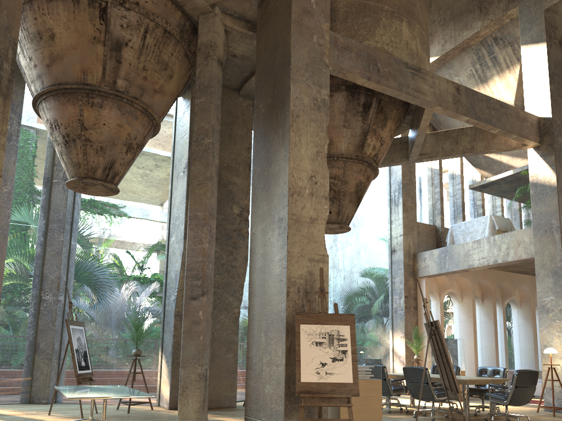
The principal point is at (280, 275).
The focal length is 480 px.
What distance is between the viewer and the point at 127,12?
701 cm

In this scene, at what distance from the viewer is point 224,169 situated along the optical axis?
9632 millimetres

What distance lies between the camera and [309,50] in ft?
21.5

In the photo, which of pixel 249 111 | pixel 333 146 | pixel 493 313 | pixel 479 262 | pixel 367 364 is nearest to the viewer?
pixel 333 146

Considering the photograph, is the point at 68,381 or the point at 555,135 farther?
the point at 68,381

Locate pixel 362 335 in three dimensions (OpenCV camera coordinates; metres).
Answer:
(8.73, 6.45, 51.65)

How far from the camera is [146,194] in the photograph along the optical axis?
49546 millimetres

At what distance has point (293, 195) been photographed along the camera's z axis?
20.0ft

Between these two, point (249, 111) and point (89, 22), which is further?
point (249, 111)

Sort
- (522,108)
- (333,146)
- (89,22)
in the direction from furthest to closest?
(522,108) > (333,146) > (89,22)

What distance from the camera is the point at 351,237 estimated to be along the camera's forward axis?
57.8m

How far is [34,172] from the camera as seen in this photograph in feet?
147

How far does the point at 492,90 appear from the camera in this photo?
521 inches

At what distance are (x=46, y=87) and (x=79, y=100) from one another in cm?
57

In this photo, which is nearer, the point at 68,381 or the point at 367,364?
the point at 68,381

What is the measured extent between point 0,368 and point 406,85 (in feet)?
125

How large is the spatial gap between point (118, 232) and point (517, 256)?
5111cm

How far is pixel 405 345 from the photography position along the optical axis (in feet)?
44.5

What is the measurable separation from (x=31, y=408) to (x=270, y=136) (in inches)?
252

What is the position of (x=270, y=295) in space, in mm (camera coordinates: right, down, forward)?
(-131, 253, 6231)

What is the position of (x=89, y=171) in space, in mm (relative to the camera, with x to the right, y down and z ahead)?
(-2981, -1615, 7496)

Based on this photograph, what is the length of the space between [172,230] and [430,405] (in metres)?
6.67

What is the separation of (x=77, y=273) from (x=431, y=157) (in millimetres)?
33413
